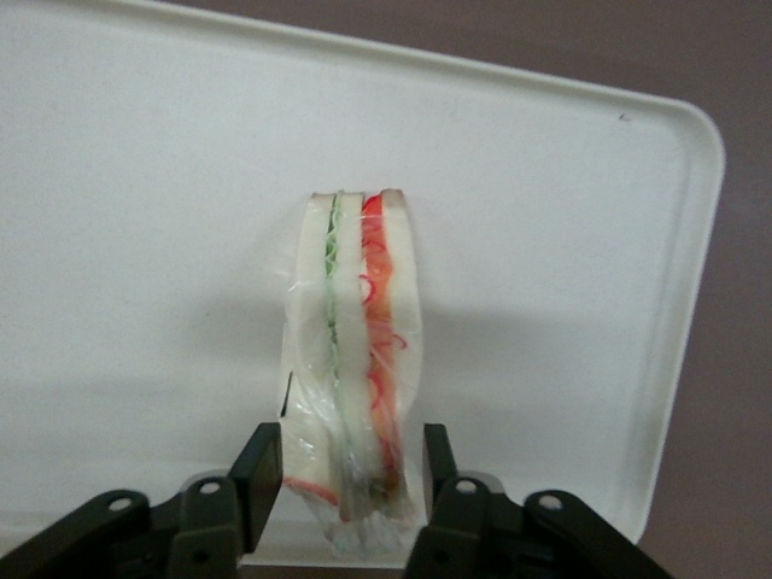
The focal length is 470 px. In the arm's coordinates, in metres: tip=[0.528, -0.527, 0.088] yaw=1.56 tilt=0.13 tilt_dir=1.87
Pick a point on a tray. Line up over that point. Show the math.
Tray: at (173, 135)
Going straight down, the gripper lands at: (353, 440)
Offset right in the image ~ -0.078 m
Offset up in the image ~ 0.121 m
Image right, in the arm's axes = (cos(yaw), sin(yaw)) = (cos(1.56), sin(1.56)) = (0.011, 1.000)
Image up, in the arm's axes = (-sin(yaw), cos(yaw)) = (-1.000, 0.011)
Move = offset right * image right + offset up * image up = -0.078 * (0.011, 1.000) + 0.121 * (-1.000, 0.011) = (-0.122, -0.077) m
Goal = tip + move = (0.528, -0.527) + (-0.122, -0.077) = (0.406, -0.604) m
Distance to move = sqrt((-0.122)**2 + (-0.077)**2) = 0.144 m
Lined up already (within 0.02 m)? 0.144 >= 0.02, so no
